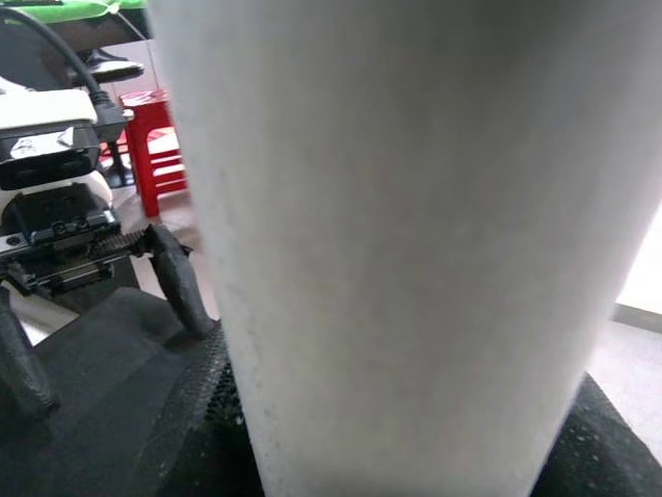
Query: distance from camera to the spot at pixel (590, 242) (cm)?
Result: 4.9 centimeters
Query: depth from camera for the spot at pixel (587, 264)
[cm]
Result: 5.0 centimeters
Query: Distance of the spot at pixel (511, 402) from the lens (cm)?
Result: 5.6 centimeters
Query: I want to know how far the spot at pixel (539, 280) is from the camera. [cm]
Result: 4.9 centimeters
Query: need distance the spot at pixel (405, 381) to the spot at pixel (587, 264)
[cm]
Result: 2.7 centimeters
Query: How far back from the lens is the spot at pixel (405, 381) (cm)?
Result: 5.5 centimeters
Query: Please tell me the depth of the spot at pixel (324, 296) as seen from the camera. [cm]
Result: 5.2 centimeters
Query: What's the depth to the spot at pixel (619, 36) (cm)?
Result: 4.2 centimeters
